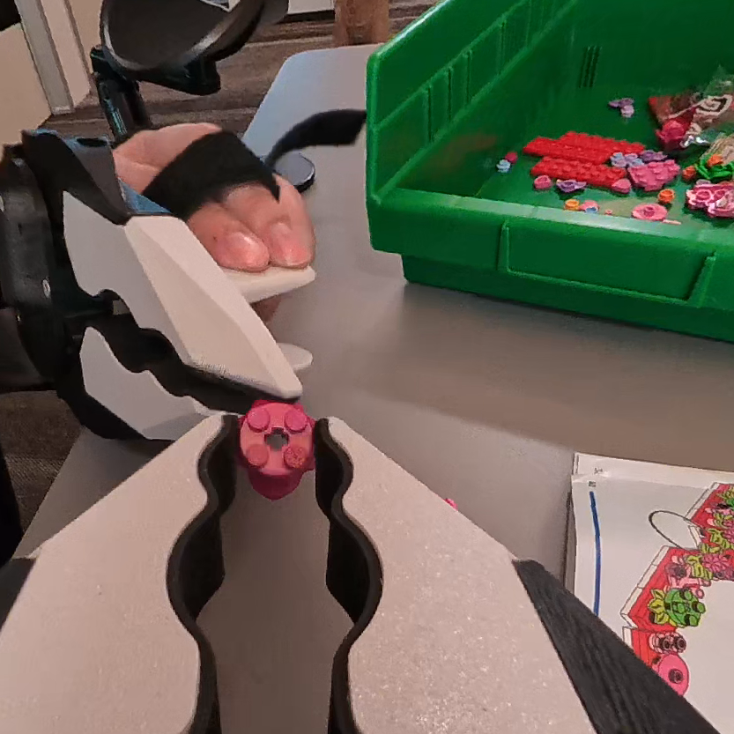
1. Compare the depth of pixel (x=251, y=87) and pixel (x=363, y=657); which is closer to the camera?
pixel (x=363, y=657)
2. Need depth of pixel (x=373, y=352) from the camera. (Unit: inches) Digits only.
13.0
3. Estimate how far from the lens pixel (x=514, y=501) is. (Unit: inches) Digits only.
10.1
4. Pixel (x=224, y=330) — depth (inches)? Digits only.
6.4
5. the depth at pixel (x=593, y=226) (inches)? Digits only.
11.7
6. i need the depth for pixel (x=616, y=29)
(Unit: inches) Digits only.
20.7
